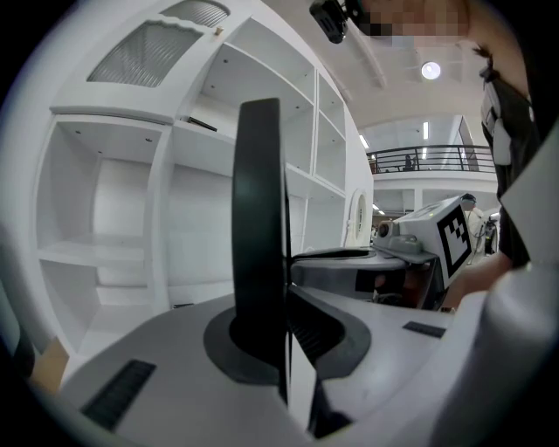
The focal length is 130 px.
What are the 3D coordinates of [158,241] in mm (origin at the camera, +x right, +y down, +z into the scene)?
(-280, 41, 236)

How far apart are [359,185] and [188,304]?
188.1cm

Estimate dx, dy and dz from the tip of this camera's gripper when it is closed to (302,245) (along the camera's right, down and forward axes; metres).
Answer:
(0.126, 0.086, 0.696)

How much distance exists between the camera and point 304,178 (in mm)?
423

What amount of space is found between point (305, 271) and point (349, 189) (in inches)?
55.15

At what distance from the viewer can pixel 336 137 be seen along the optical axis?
583 millimetres

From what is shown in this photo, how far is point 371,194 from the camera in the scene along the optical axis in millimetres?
1982

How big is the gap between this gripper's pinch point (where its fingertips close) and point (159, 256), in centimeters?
32.7

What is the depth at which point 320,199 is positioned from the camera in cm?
71.9

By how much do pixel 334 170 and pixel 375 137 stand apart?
5512 millimetres

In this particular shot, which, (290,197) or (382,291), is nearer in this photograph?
(382,291)

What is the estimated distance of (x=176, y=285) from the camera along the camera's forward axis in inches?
14.71

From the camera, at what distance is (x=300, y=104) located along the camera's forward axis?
41.2 centimetres

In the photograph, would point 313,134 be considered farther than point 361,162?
No

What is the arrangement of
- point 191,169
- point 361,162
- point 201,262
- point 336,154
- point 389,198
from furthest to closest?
point 389,198, point 361,162, point 336,154, point 201,262, point 191,169

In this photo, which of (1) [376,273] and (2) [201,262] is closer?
(1) [376,273]

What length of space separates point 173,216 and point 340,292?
1.667ft

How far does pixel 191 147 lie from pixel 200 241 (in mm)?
329

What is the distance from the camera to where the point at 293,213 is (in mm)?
747

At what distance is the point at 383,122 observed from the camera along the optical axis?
10.500 ft

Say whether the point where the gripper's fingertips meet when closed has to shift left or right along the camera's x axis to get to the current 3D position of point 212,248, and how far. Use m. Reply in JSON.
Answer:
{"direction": "left", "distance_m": 0.276}

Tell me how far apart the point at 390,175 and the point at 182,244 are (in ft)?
14.875

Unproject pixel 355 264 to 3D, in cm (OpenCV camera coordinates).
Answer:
(6.0, 3.4, 9.6)

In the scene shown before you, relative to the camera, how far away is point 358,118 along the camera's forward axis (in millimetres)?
3356

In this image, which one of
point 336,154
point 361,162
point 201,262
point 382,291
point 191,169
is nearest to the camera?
point 382,291

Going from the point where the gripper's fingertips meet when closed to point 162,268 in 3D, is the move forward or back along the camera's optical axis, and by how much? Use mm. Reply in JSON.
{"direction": "forward", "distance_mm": 173}

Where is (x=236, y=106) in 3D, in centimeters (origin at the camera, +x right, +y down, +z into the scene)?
(-19.1, -49.7, 43.7)
